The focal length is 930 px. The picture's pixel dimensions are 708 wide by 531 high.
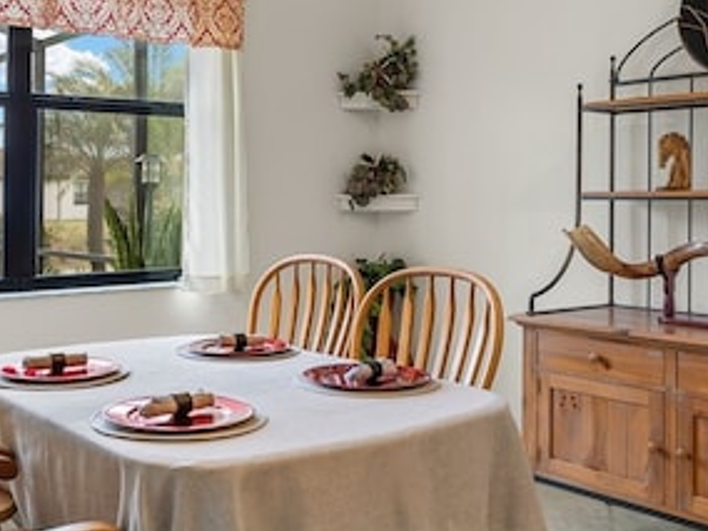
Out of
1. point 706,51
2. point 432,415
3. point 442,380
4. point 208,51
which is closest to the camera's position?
point 432,415

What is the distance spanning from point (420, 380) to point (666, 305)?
1293mm

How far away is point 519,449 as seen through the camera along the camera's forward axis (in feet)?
6.92

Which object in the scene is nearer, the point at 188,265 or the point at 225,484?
the point at 225,484

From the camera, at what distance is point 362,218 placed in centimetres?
464

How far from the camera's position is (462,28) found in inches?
167

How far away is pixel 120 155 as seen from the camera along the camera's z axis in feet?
12.7

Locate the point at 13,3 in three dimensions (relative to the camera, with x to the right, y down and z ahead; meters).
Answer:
(-1.26, -0.97, 3.27)

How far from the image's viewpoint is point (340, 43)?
446cm

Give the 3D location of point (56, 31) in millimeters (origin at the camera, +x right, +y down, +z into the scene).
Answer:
(-1188, -933, 3553)

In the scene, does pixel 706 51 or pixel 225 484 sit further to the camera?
pixel 706 51

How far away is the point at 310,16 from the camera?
14.2 feet

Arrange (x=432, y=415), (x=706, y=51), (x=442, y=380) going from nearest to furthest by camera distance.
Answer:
(x=432, y=415) < (x=442, y=380) < (x=706, y=51)

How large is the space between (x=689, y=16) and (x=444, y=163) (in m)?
1.33

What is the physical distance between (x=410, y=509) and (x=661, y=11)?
2423 millimetres

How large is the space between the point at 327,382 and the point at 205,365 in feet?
1.35

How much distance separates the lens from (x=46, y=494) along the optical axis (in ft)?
6.19

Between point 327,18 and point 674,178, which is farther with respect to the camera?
point 327,18

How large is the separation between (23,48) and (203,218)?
1.01m

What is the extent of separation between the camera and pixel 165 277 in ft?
13.0

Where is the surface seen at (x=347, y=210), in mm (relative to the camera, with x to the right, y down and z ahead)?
(-39, -270, 4545)

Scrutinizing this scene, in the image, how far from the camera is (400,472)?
6.14 feet

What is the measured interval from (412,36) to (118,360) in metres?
2.57
